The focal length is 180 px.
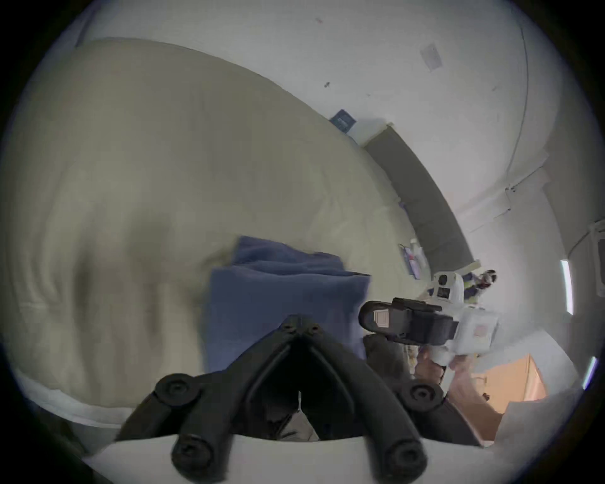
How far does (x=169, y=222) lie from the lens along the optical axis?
0.16m

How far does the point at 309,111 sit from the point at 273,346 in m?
1.04

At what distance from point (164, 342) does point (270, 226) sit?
0.20 metres

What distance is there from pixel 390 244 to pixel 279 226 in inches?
19.48

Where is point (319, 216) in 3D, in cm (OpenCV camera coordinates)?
(3.3, -5.2, 35.9)

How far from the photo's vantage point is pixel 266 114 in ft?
1.39

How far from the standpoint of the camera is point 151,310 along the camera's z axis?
11.8 centimetres

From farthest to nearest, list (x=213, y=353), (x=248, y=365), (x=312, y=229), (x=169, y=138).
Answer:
(x=312, y=229), (x=169, y=138), (x=213, y=353), (x=248, y=365)

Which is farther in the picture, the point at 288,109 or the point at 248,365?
the point at 288,109

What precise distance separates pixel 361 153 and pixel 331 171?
0.69 metres

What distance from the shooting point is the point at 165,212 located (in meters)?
0.16

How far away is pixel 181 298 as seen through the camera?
143 mm

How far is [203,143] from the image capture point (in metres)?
0.23

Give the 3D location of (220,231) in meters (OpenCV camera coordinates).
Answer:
(-0.099, -0.013, 0.201)

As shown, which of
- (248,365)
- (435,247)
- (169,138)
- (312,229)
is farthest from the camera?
(435,247)

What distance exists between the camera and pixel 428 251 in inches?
35.53

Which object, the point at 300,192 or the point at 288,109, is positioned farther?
the point at 288,109

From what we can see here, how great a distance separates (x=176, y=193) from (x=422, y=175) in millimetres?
1263

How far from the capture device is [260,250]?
0.717 feet

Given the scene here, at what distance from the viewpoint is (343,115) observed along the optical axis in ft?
3.49

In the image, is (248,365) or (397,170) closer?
(248,365)

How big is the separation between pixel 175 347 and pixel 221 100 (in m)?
0.49

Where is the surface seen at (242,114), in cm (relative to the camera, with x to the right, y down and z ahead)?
(-14.4, -30.9, 34.2)
